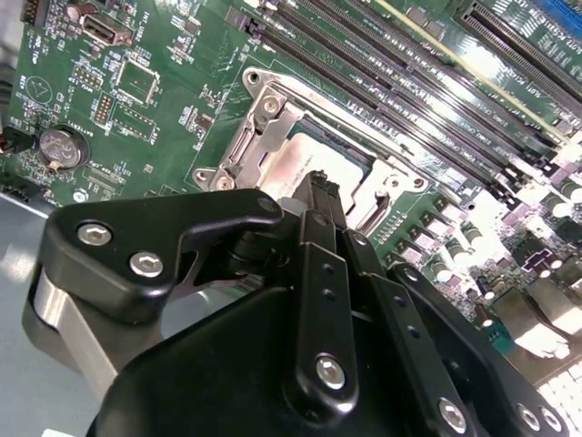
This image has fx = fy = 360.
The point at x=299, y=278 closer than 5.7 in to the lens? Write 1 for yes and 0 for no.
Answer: 1
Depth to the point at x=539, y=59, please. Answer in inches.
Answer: 5.6
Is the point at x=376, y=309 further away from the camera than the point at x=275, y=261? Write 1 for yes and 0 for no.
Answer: 0
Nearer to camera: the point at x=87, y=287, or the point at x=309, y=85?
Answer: point at x=87, y=287
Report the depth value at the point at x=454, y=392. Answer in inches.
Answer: 2.8
